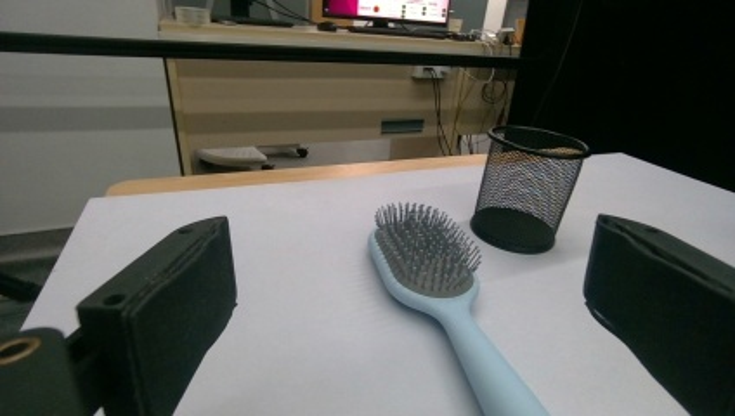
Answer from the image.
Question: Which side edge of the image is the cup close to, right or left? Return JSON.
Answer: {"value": "right"}

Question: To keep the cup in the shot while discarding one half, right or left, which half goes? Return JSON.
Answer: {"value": "left"}

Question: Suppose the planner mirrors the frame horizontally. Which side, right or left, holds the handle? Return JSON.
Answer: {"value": "left"}

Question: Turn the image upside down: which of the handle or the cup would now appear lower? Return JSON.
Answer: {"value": "the cup"}

